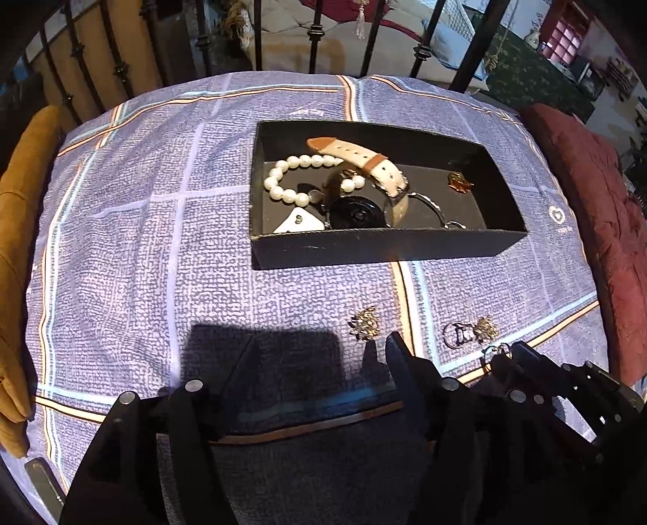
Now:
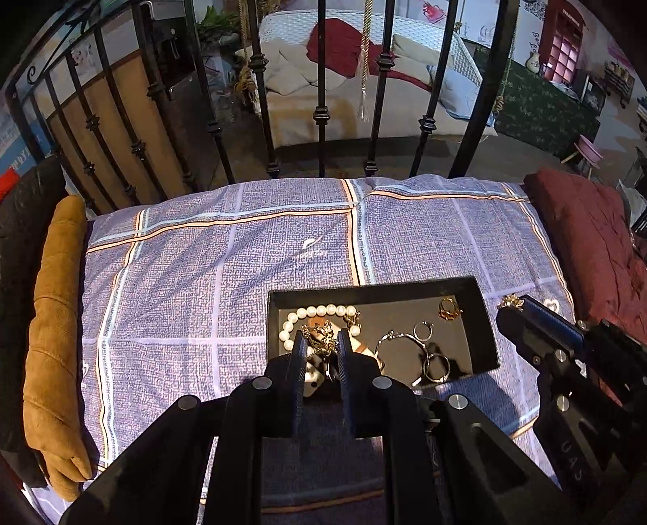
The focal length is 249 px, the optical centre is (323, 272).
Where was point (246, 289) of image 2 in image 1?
[228, 143]
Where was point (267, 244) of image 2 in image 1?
[257, 107]
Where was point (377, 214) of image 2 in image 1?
[375, 94]
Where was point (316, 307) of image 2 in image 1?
[310, 156]
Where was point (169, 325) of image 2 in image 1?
[131, 190]
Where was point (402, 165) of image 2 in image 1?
hidden
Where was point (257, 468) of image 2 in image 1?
on the gripper
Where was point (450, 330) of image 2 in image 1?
[461, 203]
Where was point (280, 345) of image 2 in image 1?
[265, 194]
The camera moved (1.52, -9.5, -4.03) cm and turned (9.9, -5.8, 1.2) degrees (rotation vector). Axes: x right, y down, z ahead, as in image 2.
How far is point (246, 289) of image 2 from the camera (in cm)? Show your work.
Match in image 1: (228, 143)
Lens distortion: too large to triangulate
Estimated depth ~ 25.0 cm
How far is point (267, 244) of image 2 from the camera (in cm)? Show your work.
Match in image 1: (257, 107)
Lens distortion: too large to triangulate
Estimated depth ~ 27.5 cm
